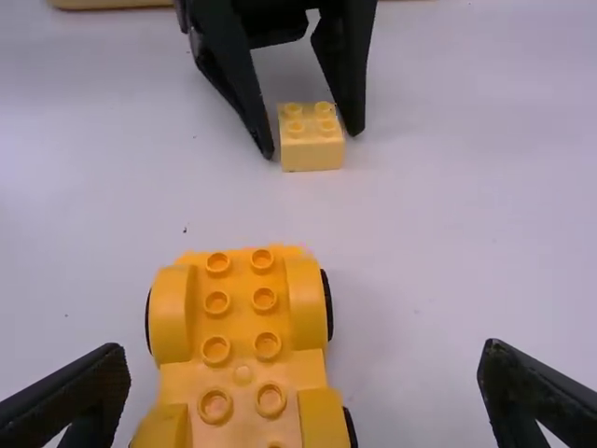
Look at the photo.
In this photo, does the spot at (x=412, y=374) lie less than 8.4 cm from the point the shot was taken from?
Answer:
no
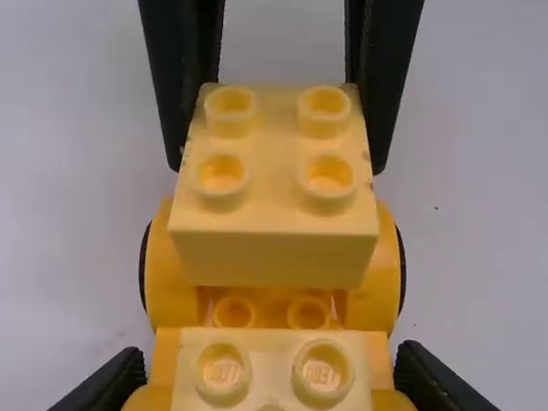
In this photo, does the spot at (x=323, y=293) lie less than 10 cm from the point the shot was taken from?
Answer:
yes
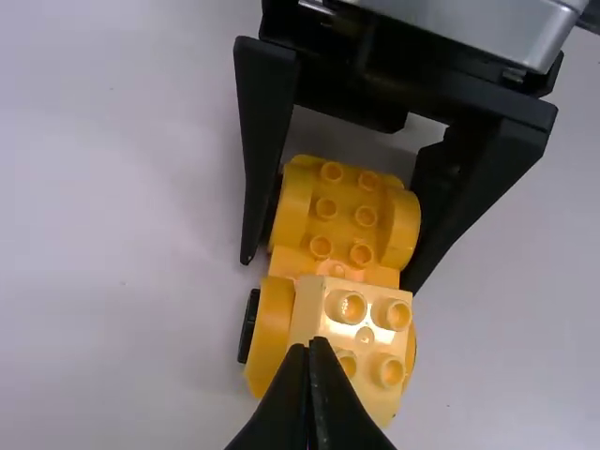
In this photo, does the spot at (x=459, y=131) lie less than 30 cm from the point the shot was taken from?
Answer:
yes
